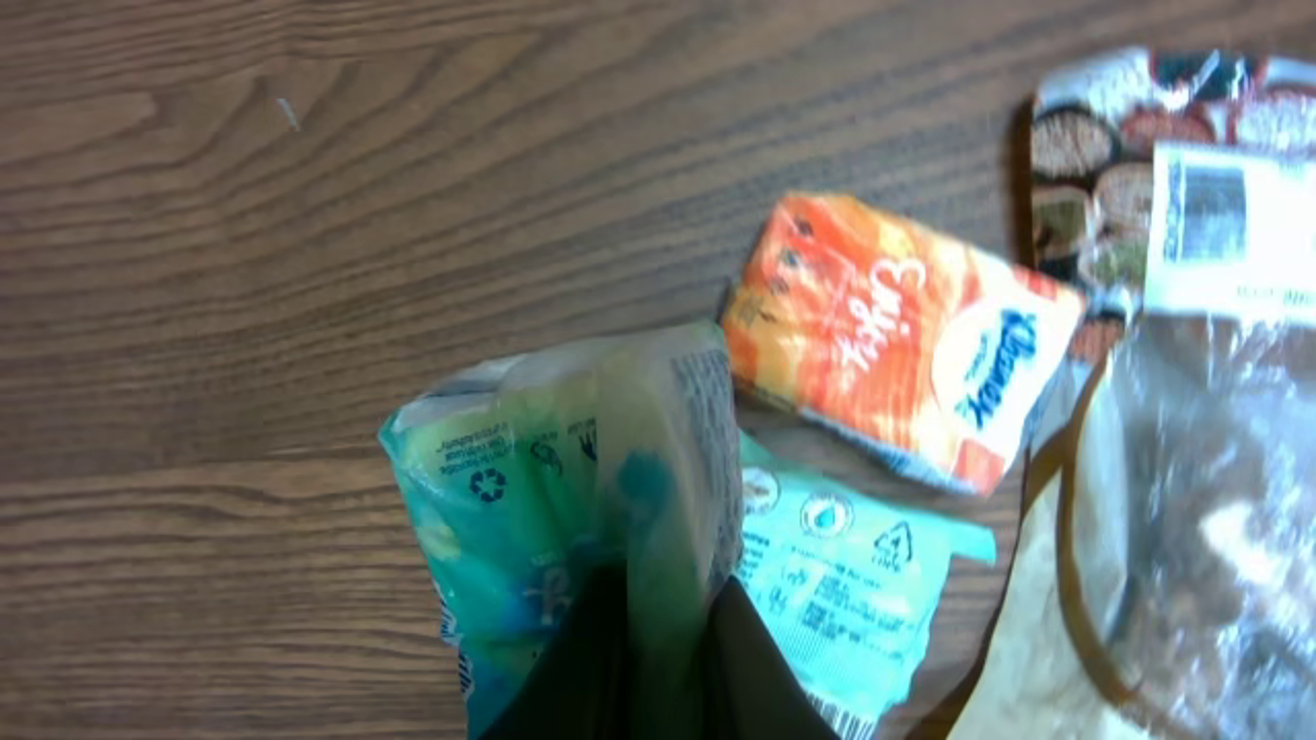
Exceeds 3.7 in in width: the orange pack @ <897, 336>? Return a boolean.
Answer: false
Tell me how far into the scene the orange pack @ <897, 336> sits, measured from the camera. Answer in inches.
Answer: about 6.3 in
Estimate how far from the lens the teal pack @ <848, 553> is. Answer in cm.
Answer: about 14.9 cm
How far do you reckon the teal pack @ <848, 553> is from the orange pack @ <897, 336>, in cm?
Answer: about 5.2 cm
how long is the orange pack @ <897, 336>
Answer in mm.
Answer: about 74 mm
